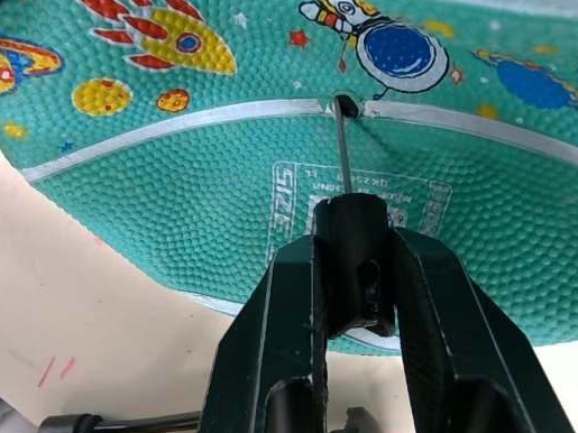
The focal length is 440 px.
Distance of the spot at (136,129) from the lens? About 4.6 in.
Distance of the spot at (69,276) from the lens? About 9.6 in.
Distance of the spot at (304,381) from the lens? About 2.4 in.
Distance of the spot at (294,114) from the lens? About 4.6 in.
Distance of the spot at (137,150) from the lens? About 4.7 in.
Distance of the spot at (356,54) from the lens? About 3.9 in.
